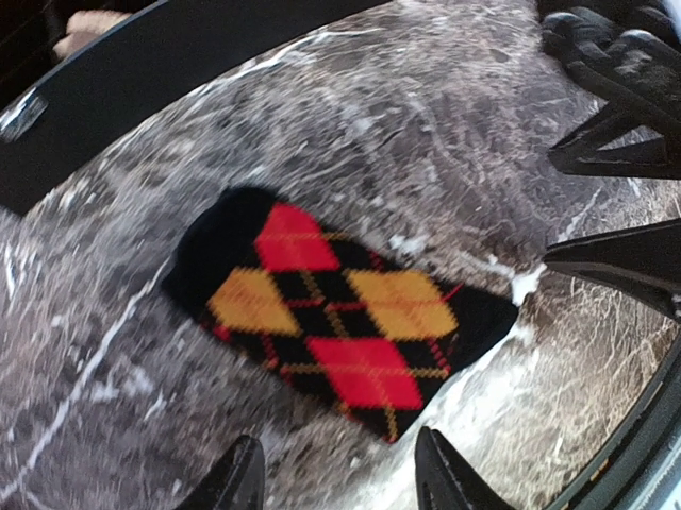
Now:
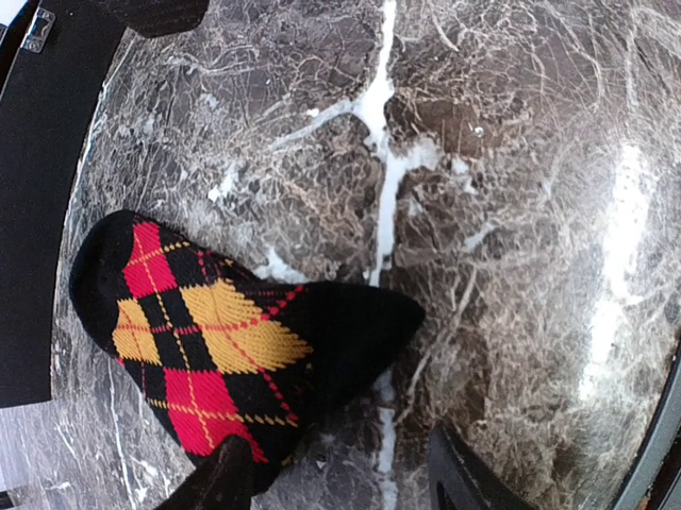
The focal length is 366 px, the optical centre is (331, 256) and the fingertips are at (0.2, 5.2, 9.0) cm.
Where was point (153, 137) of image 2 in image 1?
[362, 140]
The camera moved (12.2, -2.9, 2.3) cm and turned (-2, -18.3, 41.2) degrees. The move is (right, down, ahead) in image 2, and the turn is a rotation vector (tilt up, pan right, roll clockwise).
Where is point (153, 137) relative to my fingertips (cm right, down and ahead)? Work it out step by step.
In image 1: (362, 140)
Lens distortion: too large to triangulate
Depth ≈ 17.5 cm
Right of the camera ≈ -9.6 cm
Down from the camera ≈ -6.4 cm
From the fingertips = (right, down, depth) − fingertips = (-9.6, -6.4, 17.5) − (0.2, 5.2, 9.0) = (-9.8, -11.6, 8.5) cm
Between the fingers? no
